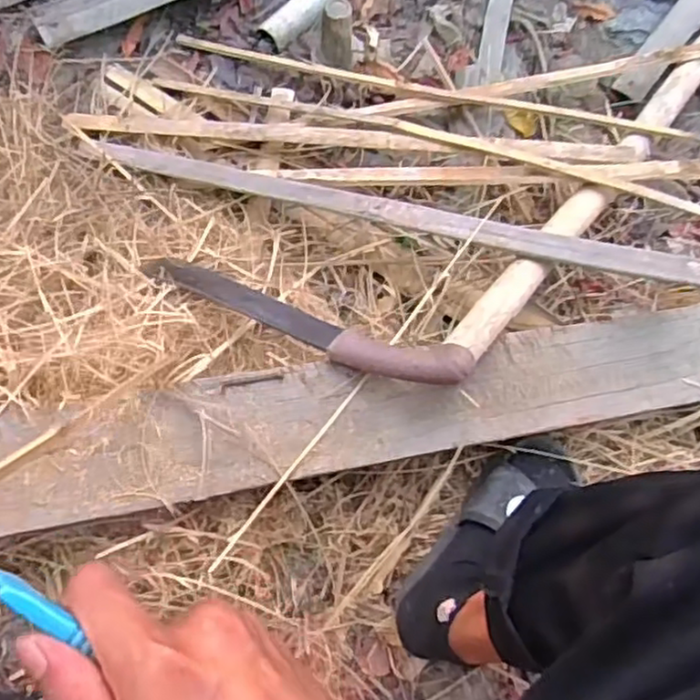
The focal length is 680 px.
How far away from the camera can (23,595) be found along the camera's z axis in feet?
0.709

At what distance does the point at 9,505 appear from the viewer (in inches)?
23.03

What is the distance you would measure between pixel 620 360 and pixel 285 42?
0.640 metres

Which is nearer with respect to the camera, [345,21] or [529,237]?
[529,237]

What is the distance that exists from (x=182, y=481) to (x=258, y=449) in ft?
0.246

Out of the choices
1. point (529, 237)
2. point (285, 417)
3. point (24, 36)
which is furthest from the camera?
point (24, 36)

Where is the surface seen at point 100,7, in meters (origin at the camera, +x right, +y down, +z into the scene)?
(-0.343, -0.470, 0.904)

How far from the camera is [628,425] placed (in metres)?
0.728

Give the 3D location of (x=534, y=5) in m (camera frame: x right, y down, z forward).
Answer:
(0.270, -0.509, 1.011)

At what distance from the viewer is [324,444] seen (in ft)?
2.104

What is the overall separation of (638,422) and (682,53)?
1.699 ft

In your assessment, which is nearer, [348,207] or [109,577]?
[109,577]

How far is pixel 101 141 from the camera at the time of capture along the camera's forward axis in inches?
33.73

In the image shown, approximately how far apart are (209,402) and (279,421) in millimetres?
69

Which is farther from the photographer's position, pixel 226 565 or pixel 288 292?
pixel 288 292

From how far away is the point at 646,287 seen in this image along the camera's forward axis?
86.3 centimetres

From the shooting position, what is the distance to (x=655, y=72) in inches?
38.08

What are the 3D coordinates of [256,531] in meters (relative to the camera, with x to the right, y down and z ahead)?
(-0.097, 0.187, 0.701)

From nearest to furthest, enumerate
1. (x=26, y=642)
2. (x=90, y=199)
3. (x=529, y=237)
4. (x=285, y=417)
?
1. (x=26, y=642)
2. (x=285, y=417)
3. (x=529, y=237)
4. (x=90, y=199)

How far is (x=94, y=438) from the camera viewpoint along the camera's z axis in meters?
0.606

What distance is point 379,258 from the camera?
835 millimetres

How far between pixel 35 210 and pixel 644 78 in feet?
2.734
